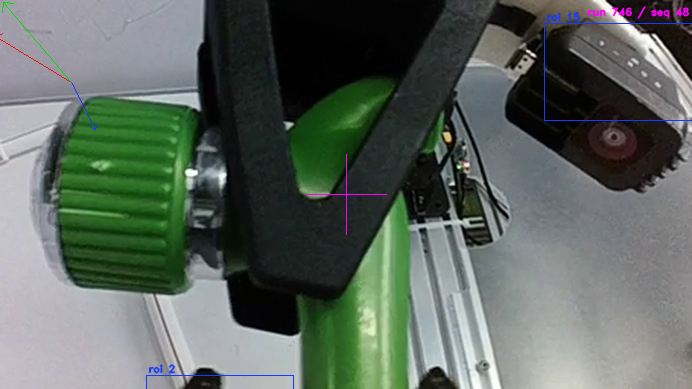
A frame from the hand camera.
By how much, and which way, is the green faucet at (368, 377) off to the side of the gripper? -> Just about 0.3 inches right.
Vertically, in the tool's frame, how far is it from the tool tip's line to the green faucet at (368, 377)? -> Moving 0.8 inches up aligns it.
